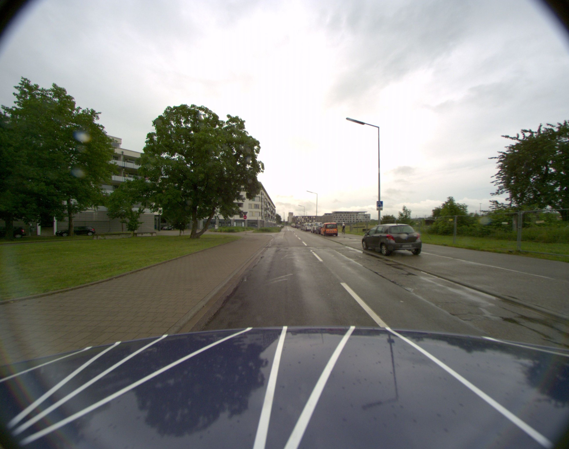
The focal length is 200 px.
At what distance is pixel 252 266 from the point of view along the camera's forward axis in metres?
8.04

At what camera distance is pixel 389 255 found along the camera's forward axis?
30.4 ft

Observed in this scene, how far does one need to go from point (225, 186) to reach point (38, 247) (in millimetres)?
11996

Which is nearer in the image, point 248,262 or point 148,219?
point 248,262

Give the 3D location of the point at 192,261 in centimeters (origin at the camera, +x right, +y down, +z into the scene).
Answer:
(-410, 151, 875)

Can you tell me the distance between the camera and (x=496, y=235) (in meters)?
17.0

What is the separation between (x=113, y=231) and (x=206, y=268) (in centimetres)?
3878

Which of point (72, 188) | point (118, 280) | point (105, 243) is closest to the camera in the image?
point (118, 280)

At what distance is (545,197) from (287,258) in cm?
2651

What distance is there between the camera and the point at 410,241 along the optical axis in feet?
30.0

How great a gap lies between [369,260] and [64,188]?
24056 millimetres

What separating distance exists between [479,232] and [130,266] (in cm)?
2615

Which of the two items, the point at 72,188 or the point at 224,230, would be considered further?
the point at 224,230

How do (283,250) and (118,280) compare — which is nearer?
(118,280)

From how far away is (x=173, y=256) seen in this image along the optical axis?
9673mm

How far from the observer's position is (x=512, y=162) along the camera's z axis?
2046cm

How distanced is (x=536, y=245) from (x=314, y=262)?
15639 mm

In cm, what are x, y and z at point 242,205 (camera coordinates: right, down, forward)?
(-1604, -780, 7380)

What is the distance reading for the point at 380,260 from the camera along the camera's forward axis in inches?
372

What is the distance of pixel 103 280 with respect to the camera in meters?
5.60

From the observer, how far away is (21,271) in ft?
20.7

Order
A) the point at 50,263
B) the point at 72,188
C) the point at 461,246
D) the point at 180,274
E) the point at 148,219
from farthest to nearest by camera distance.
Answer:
1. the point at 148,219
2. the point at 72,188
3. the point at 461,246
4. the point at 50,263
5. the point at 180,274

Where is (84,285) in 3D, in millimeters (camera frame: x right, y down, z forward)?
(-5158, 1515, 5119)
